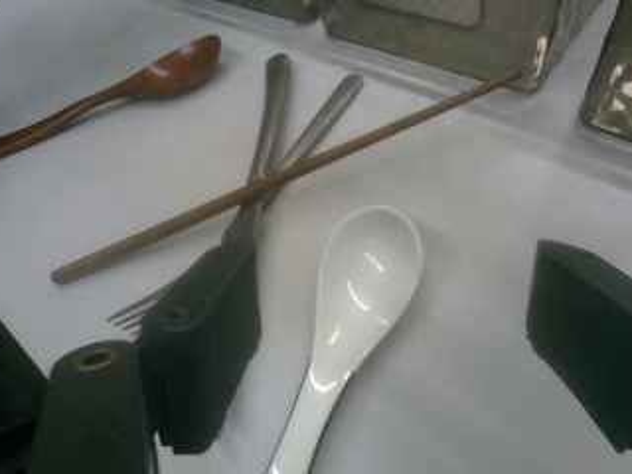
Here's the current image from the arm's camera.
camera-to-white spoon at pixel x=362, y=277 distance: 17.7 centimetres.
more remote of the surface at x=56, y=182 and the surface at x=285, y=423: The surface at x=56, y=182.
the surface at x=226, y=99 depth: 28.2 centimetres.
